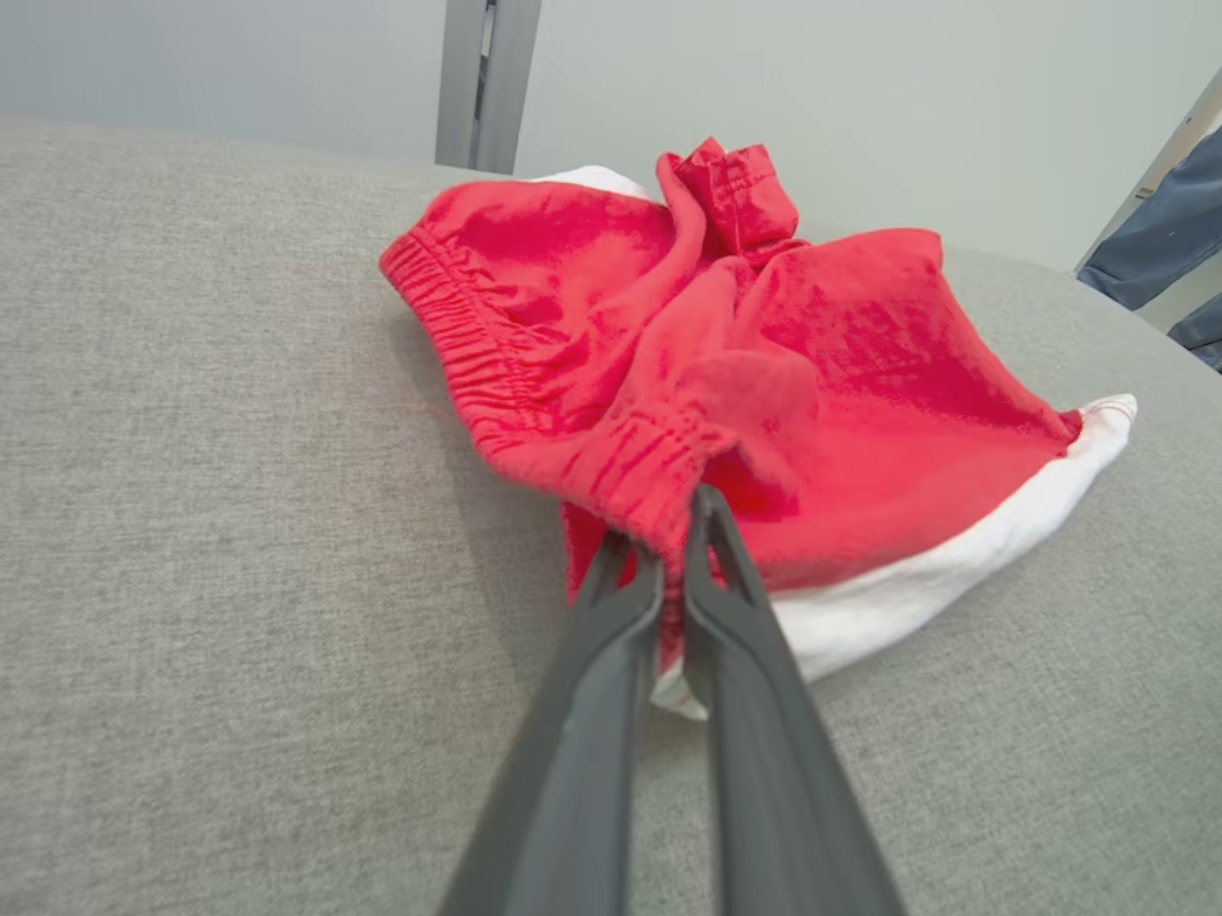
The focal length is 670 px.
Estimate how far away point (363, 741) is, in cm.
13.3
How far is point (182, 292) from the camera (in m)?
0.21
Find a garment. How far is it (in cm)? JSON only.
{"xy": [841, 425], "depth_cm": 24.5}
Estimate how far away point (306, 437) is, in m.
0.18
